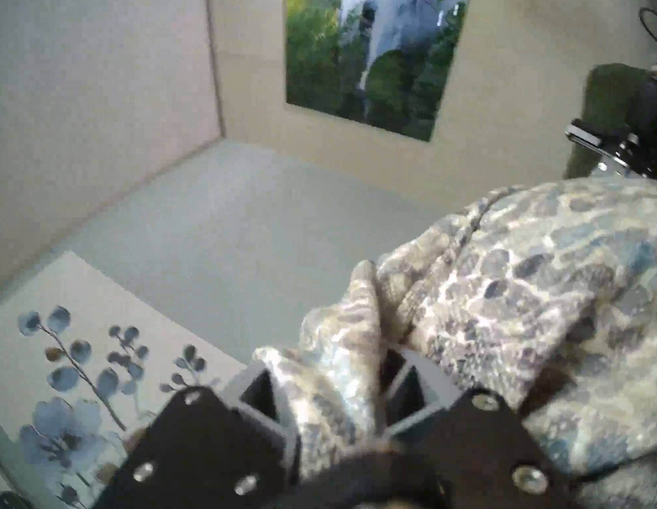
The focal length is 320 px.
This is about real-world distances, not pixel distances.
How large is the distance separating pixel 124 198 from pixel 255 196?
642 millimetres

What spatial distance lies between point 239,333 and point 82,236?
862 mm

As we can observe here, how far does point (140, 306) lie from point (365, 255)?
0.890 metres

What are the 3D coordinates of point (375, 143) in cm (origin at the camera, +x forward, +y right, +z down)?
(161.9, 24.2, -57.5)

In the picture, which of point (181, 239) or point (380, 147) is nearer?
point (181, 239)

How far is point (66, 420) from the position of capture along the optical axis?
0.767 m

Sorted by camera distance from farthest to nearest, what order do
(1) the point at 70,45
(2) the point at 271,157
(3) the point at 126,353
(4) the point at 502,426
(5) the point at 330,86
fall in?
1. (2) the point at 271,157
2. (5) the point at 330,86
3. (1) the point at 70,45
4. (3) the point at 126,353
5. (4) the point at 502,426

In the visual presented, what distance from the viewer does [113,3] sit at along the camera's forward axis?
3.594 ft

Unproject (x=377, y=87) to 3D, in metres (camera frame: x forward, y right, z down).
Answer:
(1.433, 0.227, -0.781)

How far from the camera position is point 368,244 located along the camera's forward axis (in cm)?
143.8

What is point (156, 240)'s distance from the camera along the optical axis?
130.5 cm

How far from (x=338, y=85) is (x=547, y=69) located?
0.920 m

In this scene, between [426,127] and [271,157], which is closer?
[426,127]

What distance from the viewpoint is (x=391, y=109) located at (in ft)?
4.837

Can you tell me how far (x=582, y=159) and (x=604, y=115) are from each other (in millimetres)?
74

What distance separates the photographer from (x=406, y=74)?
4.403ft

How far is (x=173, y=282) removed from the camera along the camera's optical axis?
116.9cm

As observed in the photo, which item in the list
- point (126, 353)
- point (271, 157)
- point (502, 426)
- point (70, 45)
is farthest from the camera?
point (271, 157)

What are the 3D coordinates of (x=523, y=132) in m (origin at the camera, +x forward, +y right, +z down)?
(1.264, 0.838, -0.523)

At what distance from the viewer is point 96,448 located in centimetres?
73.7

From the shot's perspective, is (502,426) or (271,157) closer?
(502,426)

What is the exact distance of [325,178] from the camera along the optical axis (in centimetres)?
177.5

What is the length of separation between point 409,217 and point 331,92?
0.742 meters
